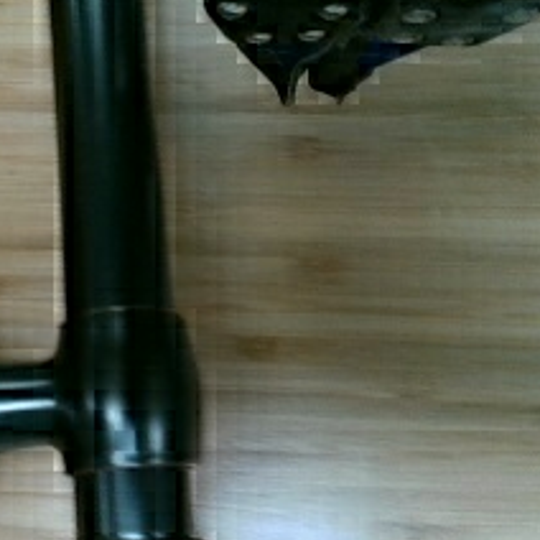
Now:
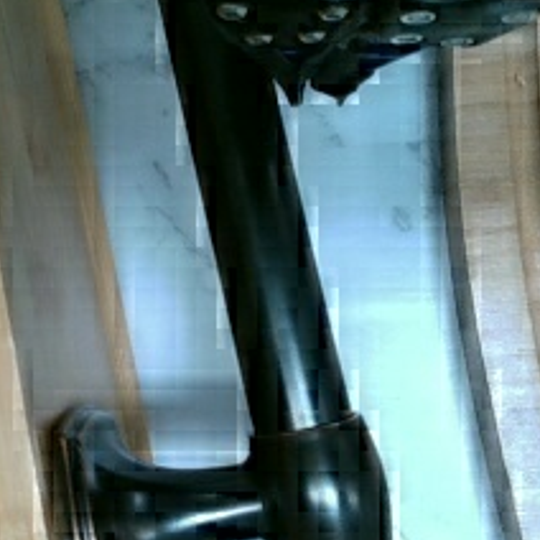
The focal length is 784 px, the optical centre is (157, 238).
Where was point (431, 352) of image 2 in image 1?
out of view
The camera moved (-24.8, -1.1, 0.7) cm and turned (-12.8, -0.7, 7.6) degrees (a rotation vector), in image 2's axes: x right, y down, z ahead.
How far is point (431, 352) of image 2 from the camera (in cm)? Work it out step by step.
In image 1: out of view, so can't triangulate
Estimated depth ≈ 22.2 cm
